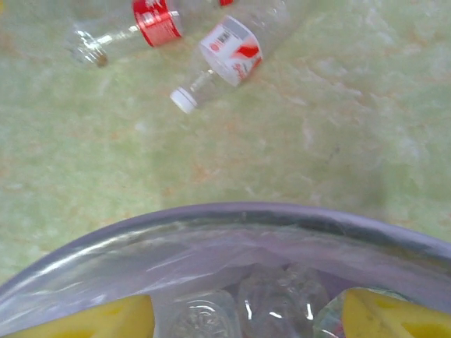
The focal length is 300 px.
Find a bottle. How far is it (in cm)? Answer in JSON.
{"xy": [223, 52], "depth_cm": 35.4}
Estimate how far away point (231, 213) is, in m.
0.085
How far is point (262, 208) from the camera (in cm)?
8.4
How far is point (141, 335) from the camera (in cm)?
8.4
